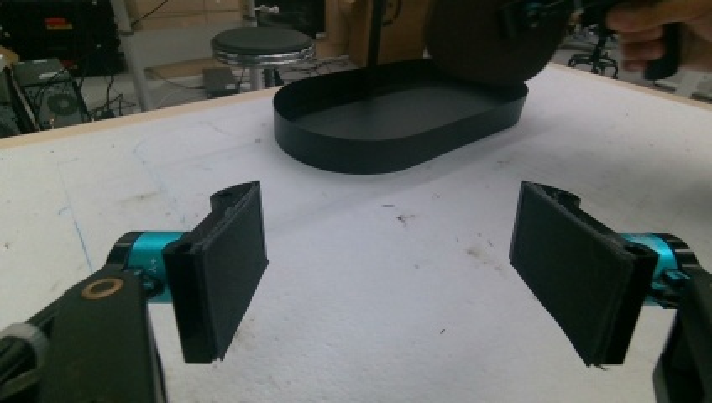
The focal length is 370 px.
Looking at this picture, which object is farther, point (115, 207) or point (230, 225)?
point (115, 207)

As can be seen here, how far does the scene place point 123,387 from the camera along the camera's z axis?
0.04m

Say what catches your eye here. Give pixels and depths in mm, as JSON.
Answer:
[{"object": "tray", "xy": [395, 118], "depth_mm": 384}, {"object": "brown case", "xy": [487, 41], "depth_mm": 311}]

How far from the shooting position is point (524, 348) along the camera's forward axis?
0.17 meters

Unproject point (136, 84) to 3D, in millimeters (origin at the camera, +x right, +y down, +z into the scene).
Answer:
(-941, -502, 1552)

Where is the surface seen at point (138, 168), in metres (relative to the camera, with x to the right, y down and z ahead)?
(-0.167, -0.025, 0.278)

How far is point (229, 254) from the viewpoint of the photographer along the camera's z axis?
3.25 inches

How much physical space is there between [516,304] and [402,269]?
0.06 m

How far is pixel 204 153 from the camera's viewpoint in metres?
0.30

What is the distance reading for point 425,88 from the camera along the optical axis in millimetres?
465

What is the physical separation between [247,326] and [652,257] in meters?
0.16

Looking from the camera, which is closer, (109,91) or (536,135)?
(536,135)

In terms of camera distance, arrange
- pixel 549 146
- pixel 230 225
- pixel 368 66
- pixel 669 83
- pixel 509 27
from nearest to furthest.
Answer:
1. pixel 230 225
2. pixel 509 27
3. pixel 549 146
4. pixel 368 66
5. pixel 669 83

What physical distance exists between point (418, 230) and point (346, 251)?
0.168 ft

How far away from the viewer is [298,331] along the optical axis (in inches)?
6.81

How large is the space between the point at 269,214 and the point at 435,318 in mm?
125

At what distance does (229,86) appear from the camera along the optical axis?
2.07 metres

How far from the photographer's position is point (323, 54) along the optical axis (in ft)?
9.37
